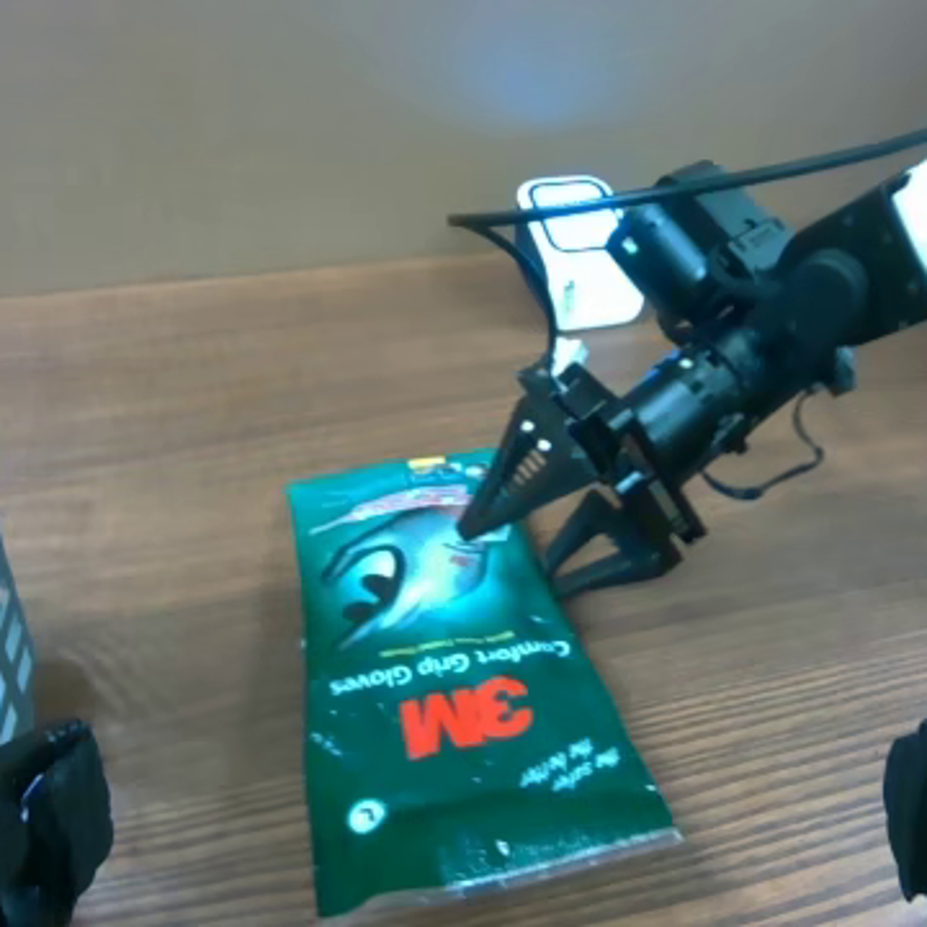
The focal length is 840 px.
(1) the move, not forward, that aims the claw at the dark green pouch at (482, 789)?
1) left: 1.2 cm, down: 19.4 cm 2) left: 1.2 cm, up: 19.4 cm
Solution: 1)
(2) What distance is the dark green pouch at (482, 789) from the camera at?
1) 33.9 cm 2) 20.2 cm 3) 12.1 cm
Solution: 1)
